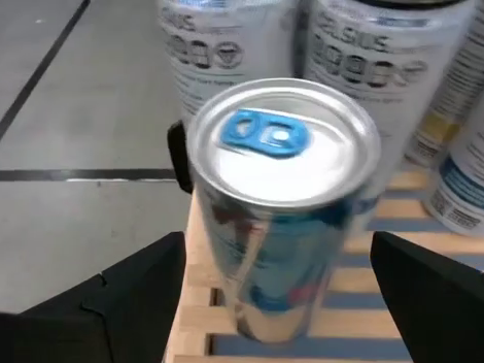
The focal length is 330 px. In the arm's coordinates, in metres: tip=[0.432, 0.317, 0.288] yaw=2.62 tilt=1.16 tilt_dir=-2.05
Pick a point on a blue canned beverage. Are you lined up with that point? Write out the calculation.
Blue canned beverage: pixel (284, 140)
Where the gripper would land, going straight down: (278, 246)
Offset right in the picture ≈ 0.003 m
Offset up in the picture ≈ 0.012 m
Picture right, in the arm's axes = (cos(yaw), sin(yaw)) = (cos(2.62), sin(2.62)) = (-0.867, 0.498)
Picture up, in the arm's axes = (-sin(yaw), cos(yaw)) = (-0.498, -0.867)
Move = offset right · picture right + offset up · picture up = 0.003 · (-0.867, 0.498) + 0.012 · (-0.498, -0.867) = (-0.009, -0.009) m
Goal = tip + move = (0.432, 0.317) + (-0.009, -0.009) = (0.423, 0.308) m
Length of the move = √((-0.009)² + (-0.009)²) = 0.013 m
Lined up (within 0.02 m)? 0.013 < 0.02, so yes
